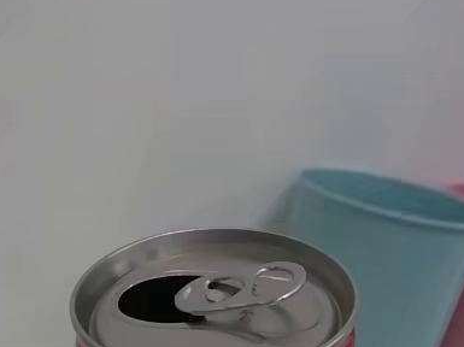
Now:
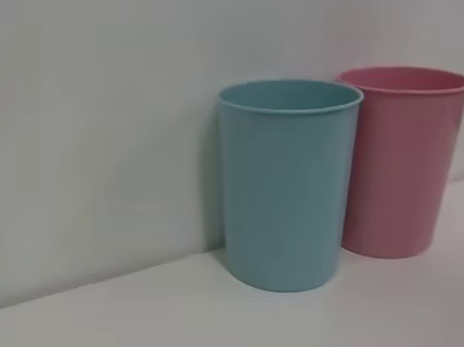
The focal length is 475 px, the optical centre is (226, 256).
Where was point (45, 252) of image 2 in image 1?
[21, 326]
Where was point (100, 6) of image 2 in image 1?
[175, 45]
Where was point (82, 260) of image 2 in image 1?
out of view
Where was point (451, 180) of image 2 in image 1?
out of view
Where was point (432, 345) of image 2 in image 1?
out of view
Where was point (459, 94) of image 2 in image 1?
out of view
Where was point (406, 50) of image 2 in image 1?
out of view
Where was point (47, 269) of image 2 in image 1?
out of view
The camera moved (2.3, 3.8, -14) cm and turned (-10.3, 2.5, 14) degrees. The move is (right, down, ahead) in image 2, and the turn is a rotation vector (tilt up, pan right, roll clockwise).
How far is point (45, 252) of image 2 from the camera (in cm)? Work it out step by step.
In image 1: (21, 326)
Lens distortion: small
With the camera's turn undone = (21, 326) rotated by (10.3, -2.5, -14) degrees = (13, 291)
Parallax in y = 291 - 252 = 39 px
Pixels from centre = 291 - 256 = 35 px
Depth = (focal length * move down - pixels from centre * move ahead) / parallax = (475 * 3.8 - 35 * (-14)) / 39 = (1805 - (-490)) / 39 = 2295 / 39 = 58.8 cm
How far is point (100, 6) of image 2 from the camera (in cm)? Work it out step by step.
In image 1: (175, 45)
Lens distortion: small
With the camera's turn undone = (175, 45) rotated by (10.3, -2.5, -14) degrees = (81, -45)
Parallax in y = -45 - 6 = -51 px
Pixels from centre = -45 - 256 = -301 px
Depth = (focal length * move down - pixels from centre * move ahead) / parallax = (475 * 3.8 - (-301) * (-14)) / (-51) = (1805 - 4214) / (-51) = -2409 / (-51) = 47.2 cm
